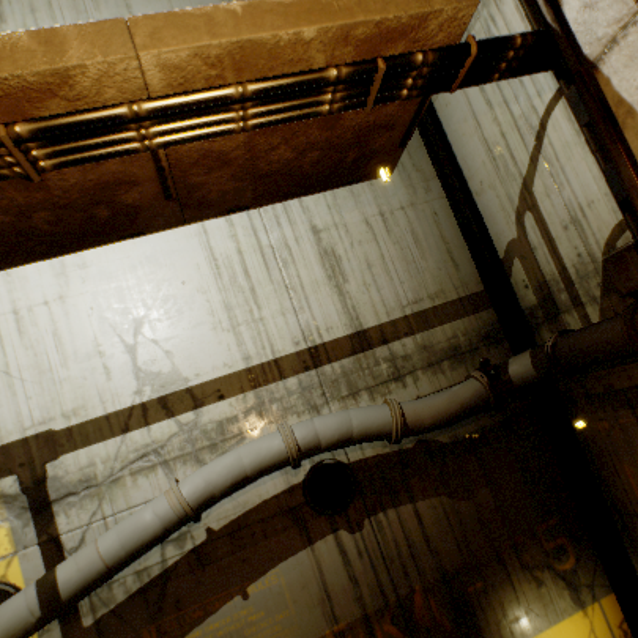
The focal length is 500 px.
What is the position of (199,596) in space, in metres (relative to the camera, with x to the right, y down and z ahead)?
(-1.66, 3.90, 7.15)

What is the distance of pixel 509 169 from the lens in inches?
301

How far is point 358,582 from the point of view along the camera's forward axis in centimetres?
744

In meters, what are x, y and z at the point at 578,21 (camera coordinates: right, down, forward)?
(1.45, -1.66, 2.74)

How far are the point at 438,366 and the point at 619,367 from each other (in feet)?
9.11

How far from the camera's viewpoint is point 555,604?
7686mm

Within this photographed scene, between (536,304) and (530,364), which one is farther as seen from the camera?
(536,304)

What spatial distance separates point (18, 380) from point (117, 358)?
4.42 ft

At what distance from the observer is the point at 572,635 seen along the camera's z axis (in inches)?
299

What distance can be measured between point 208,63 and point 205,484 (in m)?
5.05

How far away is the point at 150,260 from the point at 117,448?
292 cm

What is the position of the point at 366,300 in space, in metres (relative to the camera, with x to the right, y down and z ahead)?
(0.83, -0.32, 8.59)

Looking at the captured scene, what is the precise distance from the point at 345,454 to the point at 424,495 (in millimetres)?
1428

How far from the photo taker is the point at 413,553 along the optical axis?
7.63m

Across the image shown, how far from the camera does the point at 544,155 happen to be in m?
6.85

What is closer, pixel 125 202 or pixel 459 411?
pixel 125 202

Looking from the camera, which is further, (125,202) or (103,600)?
(103,600)

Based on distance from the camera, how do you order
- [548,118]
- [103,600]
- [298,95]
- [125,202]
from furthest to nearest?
1. [103,600]
2. [548,118]
3. [125,202]
4. [298,95]

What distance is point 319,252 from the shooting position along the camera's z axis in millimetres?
8689

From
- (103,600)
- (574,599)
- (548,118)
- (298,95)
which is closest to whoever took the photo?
(298,95)

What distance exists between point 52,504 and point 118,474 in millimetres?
906

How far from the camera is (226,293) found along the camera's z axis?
327 inches

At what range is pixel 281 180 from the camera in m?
4.28
